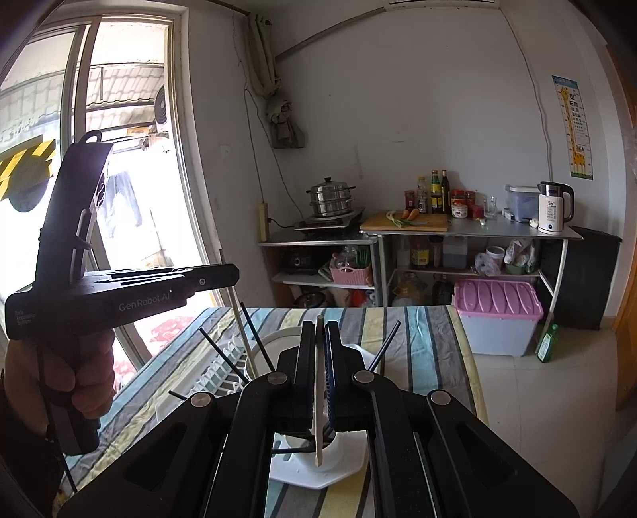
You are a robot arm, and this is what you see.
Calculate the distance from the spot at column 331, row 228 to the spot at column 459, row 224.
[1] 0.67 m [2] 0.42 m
1
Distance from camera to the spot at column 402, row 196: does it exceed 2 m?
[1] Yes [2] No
2
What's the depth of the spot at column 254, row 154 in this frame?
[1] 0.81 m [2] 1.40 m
2
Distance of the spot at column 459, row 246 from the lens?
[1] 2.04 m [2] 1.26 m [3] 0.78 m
2
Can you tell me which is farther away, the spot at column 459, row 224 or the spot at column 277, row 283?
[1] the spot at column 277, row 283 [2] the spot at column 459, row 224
1
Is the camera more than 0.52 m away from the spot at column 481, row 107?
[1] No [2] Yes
2
